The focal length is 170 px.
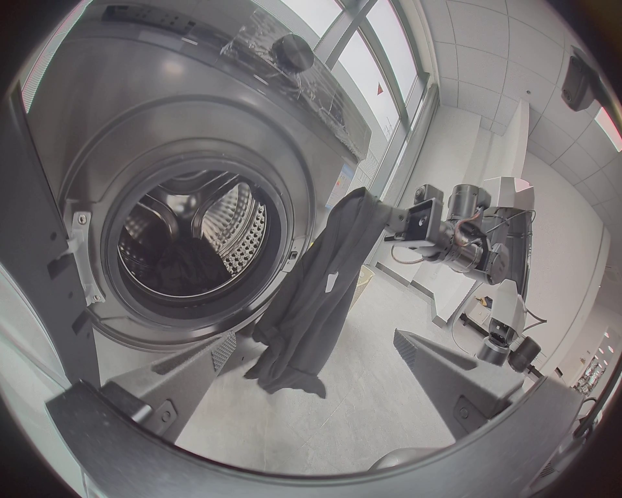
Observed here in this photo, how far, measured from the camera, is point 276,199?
28.8cm

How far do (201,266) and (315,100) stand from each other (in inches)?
17.68

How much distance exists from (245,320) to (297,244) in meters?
0.237

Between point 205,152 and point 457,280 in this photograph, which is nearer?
point 205,152

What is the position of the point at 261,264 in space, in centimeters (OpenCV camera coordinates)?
(-11.7, 3.8, 39.4)

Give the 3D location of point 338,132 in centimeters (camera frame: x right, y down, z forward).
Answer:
(5.5, -22.5, 28.5)

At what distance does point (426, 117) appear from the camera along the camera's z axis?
1.633 metres

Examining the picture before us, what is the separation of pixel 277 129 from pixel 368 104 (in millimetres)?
1538

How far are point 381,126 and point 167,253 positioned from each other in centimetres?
204.0

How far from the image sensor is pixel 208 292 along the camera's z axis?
0.363 metres

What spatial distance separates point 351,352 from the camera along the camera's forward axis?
2.562 ft

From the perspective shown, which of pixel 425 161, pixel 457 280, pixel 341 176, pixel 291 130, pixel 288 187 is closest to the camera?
pixel 291 130

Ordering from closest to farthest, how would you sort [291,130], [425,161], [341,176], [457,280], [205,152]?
[205,152]
[291,130]
[341,176]
[457,280]
[425,161]

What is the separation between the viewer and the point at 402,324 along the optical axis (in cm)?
124.3

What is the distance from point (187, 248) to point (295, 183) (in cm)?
32.7

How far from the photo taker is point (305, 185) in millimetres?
319

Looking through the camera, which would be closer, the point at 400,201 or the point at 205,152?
the point at 205,152

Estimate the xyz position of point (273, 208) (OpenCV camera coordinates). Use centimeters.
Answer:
(-6.8, -7.5, 30.6)

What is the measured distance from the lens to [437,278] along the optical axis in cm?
222.0

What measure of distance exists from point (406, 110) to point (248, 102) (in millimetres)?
2429

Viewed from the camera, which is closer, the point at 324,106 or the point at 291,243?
the point at 324,106

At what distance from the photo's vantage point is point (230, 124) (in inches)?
6.66

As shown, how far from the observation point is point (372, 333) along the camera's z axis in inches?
39.37
